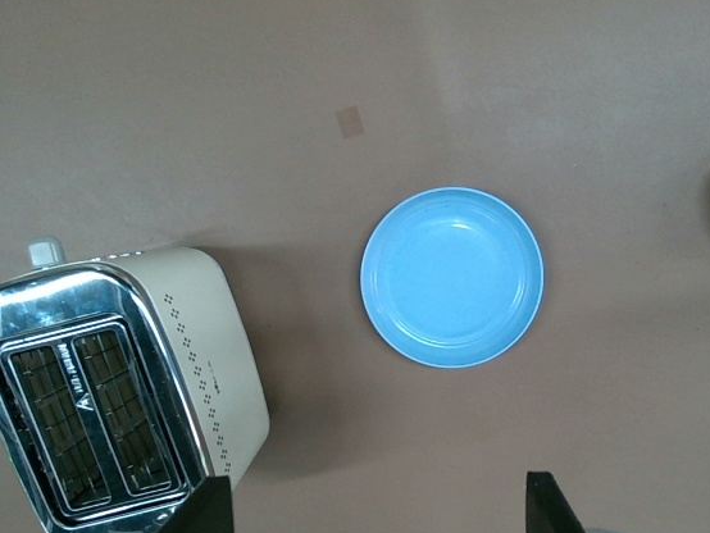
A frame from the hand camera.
the toaster separation from fingertips:
351 mm.
the blue plate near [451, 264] separation from fingertips:
404 mm.
